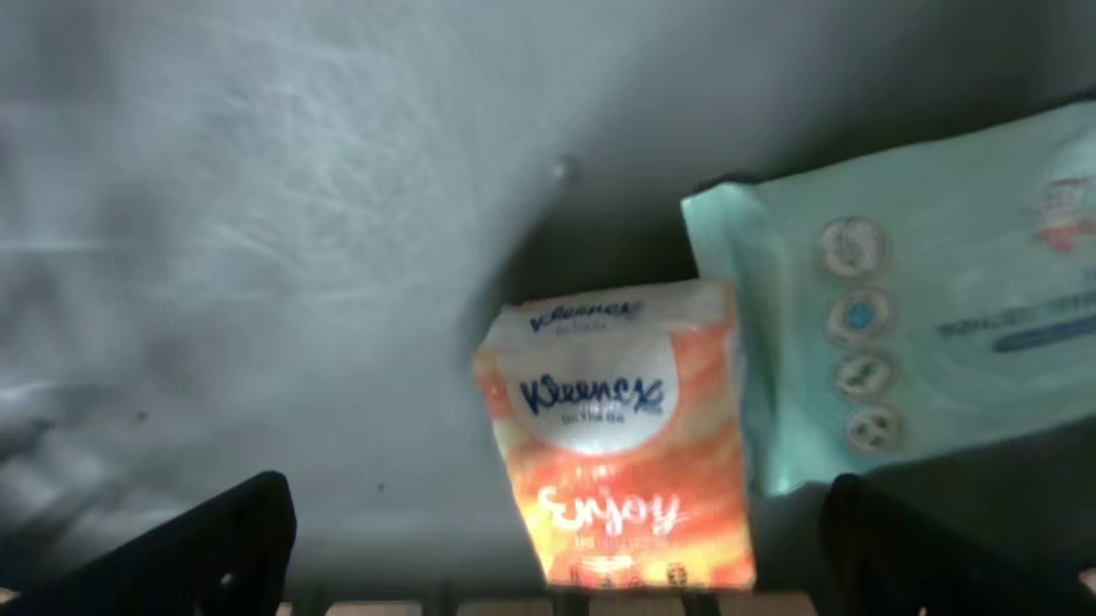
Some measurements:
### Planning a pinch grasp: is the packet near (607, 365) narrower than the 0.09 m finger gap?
yes

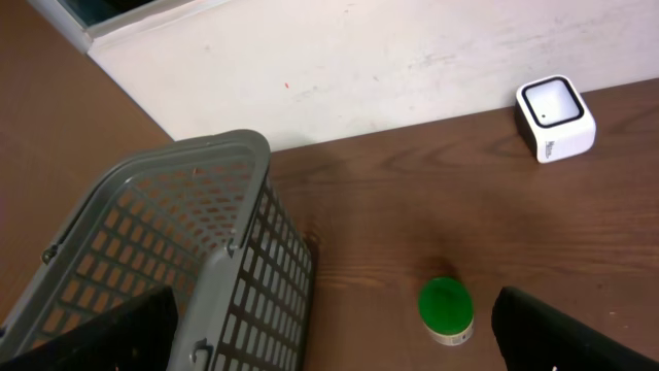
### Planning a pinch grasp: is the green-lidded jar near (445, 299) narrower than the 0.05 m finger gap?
no

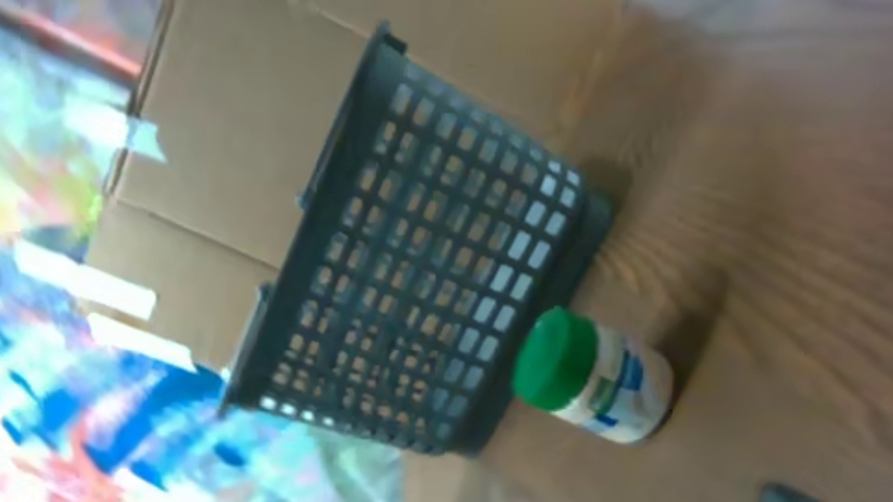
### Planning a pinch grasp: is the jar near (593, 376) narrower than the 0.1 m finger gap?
yes

